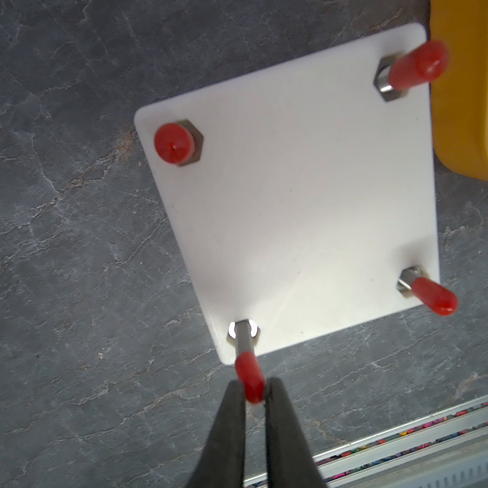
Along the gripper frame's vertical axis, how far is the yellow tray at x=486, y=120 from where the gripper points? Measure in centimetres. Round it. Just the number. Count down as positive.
-8
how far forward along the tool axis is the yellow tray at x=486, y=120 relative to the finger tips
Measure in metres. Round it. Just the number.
0.10
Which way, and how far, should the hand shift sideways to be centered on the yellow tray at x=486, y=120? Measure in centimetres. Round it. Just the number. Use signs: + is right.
13
